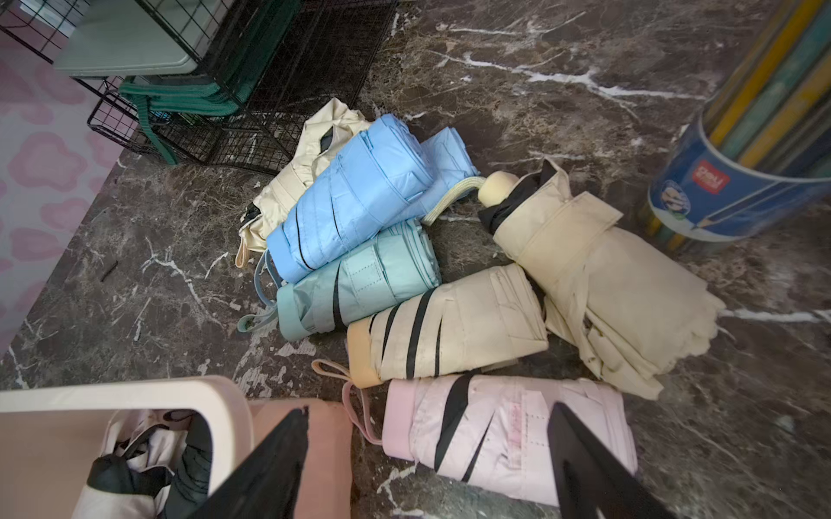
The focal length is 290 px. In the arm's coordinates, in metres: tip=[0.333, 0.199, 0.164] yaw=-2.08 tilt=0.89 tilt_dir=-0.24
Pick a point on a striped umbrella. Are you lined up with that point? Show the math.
Striped umbrella: at (449, 323)
Going straight down, the gripper lands at: (473, 408)
Error right in the image ≈ -0.013 m
Error up in the image ≈ 0.052 m
Image right, in the arm's axes = (cos(yaw), sin(yaw)) = (cos(-2.08), sin(-2.08)) = (-0.487, -0.873)
Image up, in the arm's axes = (-sin(yaw), cos(yaw)) = (0.873, -0.487)
Move = error right × image right + error up × image up = -0.013 × (-0.487, -0.873) + 0.052 × (0.873, -0.487) = (0.052, -0.014) m
Goal = tip + move = (0.333, 0.199) + (0.052, -0.014) = (0.385, 0.185) m
Length of the move = √(0.052² + (-0.014)²) = 0.054 m
Lined up (within 0.02 m)? 0.054 ≥ 0.02, so no
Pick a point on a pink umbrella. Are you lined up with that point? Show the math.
Pink umbrella: at (518, 431)
Going straight down, the gripper lands at: (473, 408)
Error right in the image ≈ 0.027 m
Error up in the image ≈ -0.011 m
Image right, in the arm's axes = (cos(yaw), sin(yaw)) = (cos(-2.08), sin(-2.08)) = (-0.487, -0.873)
Image up, in the arm's axes = (-sin(yaw), cos(yaw)) = (0.873, -0.487)
Move = error right × image right + error up × image up = 0.027 × (-0.487, -0.873) + (-0.011) × (0.873, -0.487) = (-0.023, -0.018) m
Goal = tip + move = (0.333, 0.199) + (-0.023, -0.018) = (0.310, 0.181) m
Length of the move = √((-0.023)² + (-0.018)²) = 0.029 m
Lined up (within 0.02 m)? 0.029 ≥ 0.02, so no
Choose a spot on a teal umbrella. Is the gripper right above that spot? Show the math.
Teal umbrella: at (360, 277)
Going straight down, the gripper lands at: (473, 408)
Error right in the image ≈ -0.089 m
Error up in the image ≈ 0.091 m
Image right, in the arm's axes = (cos(yaw), sin(yaw)) = (cos(-2.08), sin(-2.08)) = (-0.487, -0.873)
Image up, in the arm's axes = (-sin(yaw), cos(yaw)) = (0.873, -0.487)
Move = error right × image right + error up × image up = -0.089 × (-0.487, -0.873) + 0.091 × (0.873, -0.487) = (0.123, 0.033) m
Goal = tip + move = (0.333, 0.199) + (0.123, 0.033) = (0.456, 0.232) m
Length of the move = √(0.123² + 0.033²) = 0.127 m
Lined up (within 0.02 m)? 0.127 ≥ 0.02, so no
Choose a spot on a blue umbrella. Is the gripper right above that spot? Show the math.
Blue umbrella: at (360, 197)
Going straight down, the gripper lands at: (473, 408)
Error right in the image ≈ -0.075 m
Error up in the image ≈ 0.143 m
Image right, in the arm's axes = (cos(yaw), sin(yaw)) = (cos(-2.08), sin(-2.08)) = (-0.487, -0.873)
Image up, in the arm's axes = (-sin(yaw), cos(yaw)) = (0.873, -0.487)
Move = error right × image right + error up × image up = -0.075 × (-0.487, -0.873) + 0.143 × (0.873, -0.487) = (0.161, -0.004) m
Goal = tip + move = (0.333, 0.199) + (0.161, -0.004) = (0.494, 0.195) m
Length of the move = √(0.161² + (-0.004)²) = 0.161 m
Lined up (within 0.02 m)? 0.161 ≥ 0.02, so no
